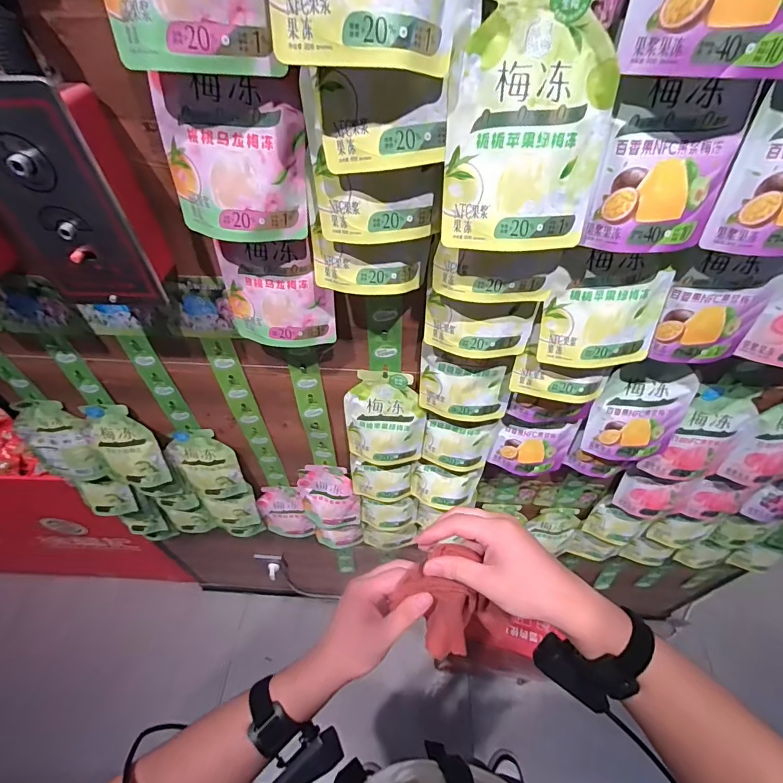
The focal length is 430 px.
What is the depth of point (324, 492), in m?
0.883
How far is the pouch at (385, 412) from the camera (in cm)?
68.3
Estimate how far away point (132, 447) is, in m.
0.807
